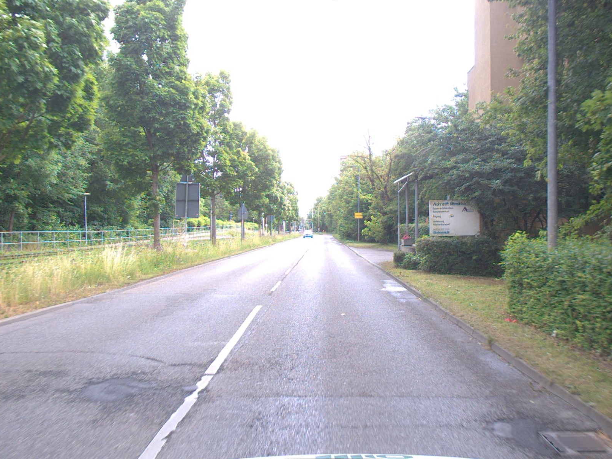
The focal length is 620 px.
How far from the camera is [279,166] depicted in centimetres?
4833

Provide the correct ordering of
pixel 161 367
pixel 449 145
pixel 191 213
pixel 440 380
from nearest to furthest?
pixel 440 380, pixel 161 367, pixel 449 145, pixel 191 213

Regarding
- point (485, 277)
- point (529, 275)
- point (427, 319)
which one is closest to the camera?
point (529, 275)

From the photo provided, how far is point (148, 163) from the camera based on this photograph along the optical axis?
26.2 m

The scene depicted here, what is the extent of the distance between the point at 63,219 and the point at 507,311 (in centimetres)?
4761

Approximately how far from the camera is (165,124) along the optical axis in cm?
2399

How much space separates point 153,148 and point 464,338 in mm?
18668

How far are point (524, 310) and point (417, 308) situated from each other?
287cm

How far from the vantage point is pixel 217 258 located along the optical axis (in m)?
30.3

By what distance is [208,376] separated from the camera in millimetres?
6739

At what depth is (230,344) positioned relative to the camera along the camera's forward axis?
853 centimetres

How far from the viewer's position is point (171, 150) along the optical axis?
2466 cm

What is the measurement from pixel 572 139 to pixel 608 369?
15.6 feet

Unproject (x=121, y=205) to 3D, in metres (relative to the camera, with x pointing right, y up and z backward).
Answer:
(-18.19, 2.29, -61.88)

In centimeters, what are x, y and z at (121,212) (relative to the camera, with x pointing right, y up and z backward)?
(-1812, 164, -6162)

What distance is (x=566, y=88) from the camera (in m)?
9.51

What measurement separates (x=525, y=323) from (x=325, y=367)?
157 inches

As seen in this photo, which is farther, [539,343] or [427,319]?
[427,319]

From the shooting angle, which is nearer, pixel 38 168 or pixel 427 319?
pixel 427 319

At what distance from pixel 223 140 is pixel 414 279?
888 inches

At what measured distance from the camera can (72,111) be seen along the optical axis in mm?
13161

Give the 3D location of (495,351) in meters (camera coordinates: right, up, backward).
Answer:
(2.46, -1.51, -7.94)
